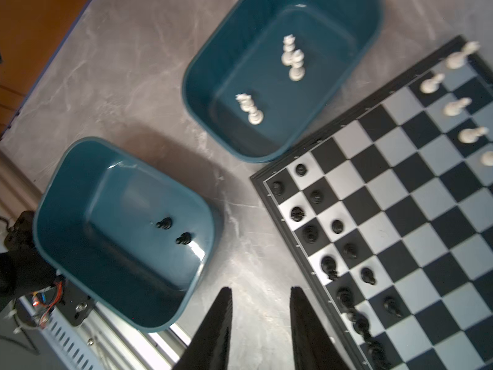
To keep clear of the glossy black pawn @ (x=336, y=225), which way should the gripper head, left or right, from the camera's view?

left

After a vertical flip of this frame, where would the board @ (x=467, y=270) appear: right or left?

right

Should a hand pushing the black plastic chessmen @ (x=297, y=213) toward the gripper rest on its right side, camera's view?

yes

